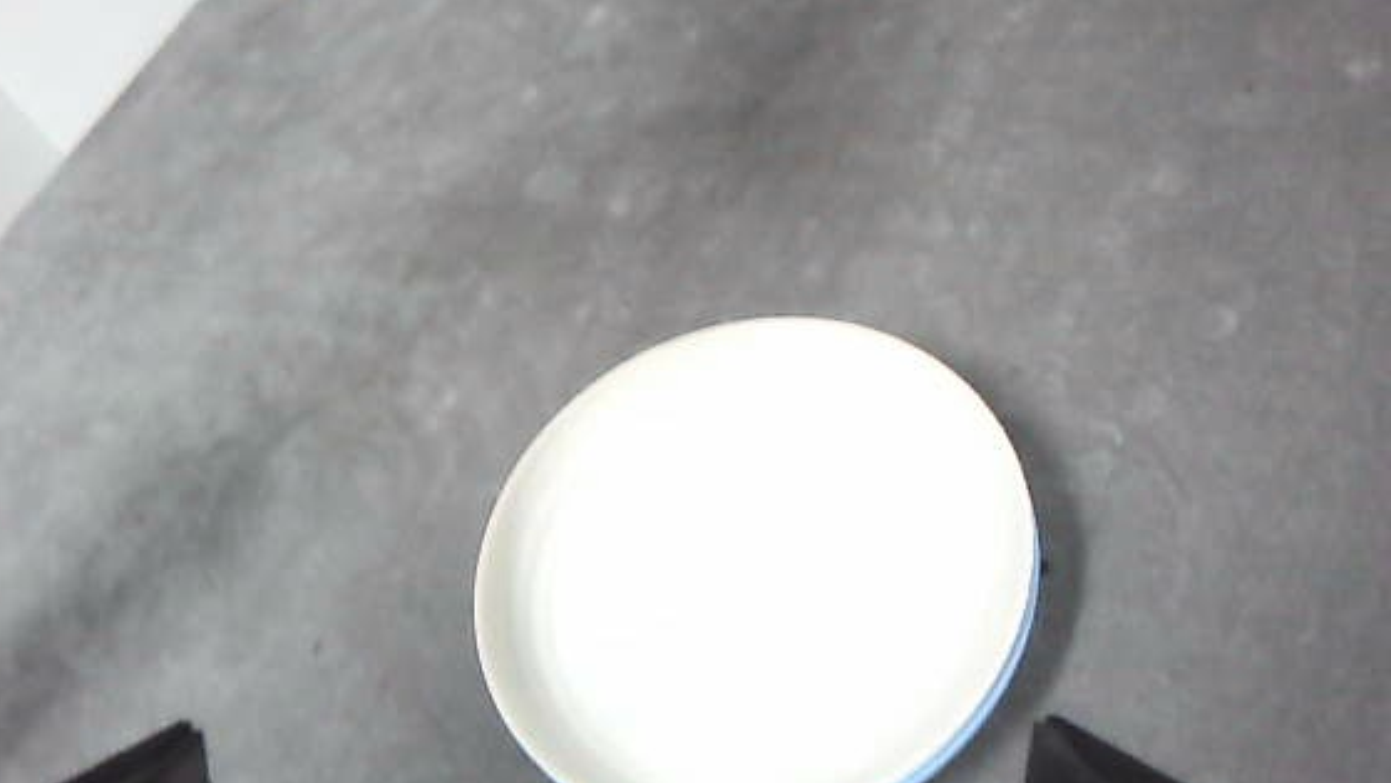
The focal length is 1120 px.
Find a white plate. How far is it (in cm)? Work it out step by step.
Position in the image: (758, 570)
Edges: (500, 712), (1013, 455)
Span in the image = sqrt((1013 - 500)^2 + (712 - 455)^2) = 574 px
Physical span: about 20.4 cm
Depth = focal length * physical span / span in the image = 1120 * 20.4 / 574 = 39.8 cm
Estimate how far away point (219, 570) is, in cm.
54.2
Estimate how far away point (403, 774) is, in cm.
43.8
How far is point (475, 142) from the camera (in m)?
0.66
